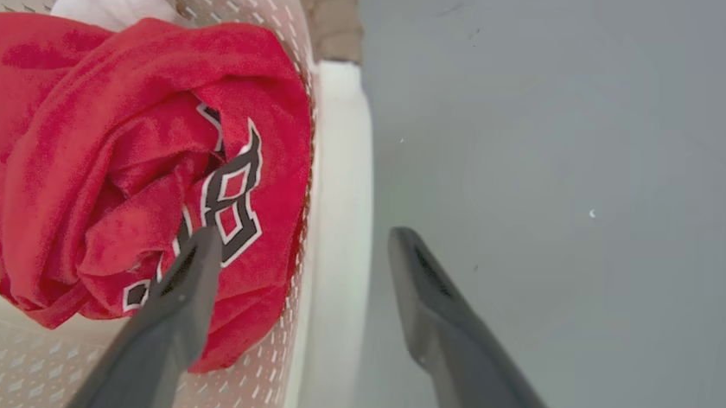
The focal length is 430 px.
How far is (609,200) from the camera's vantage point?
0.250 m

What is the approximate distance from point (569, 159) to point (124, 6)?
23.6 cm

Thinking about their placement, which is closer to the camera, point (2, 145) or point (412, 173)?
point (2, 145)

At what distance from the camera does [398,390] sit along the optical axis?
25.8 cm

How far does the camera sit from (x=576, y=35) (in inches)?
9.43

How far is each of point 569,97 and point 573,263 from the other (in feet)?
0.293

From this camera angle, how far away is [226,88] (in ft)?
0.559

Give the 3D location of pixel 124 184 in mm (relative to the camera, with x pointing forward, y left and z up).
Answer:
(165, 99, 9)

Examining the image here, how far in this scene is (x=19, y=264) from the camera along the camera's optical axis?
162 millimetres

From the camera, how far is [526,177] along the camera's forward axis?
0.811ft

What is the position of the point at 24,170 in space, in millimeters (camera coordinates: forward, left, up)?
(151, 135, 14)

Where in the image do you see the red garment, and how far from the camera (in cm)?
(107, 142), 15.4 cm

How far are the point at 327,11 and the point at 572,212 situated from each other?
0.190 metres

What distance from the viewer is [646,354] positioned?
262 mm

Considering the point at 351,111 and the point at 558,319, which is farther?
the point at 558,319

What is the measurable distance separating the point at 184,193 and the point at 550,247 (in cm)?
19.6

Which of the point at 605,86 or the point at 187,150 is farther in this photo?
the point at 605,86

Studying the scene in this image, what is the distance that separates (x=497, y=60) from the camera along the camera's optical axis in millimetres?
240
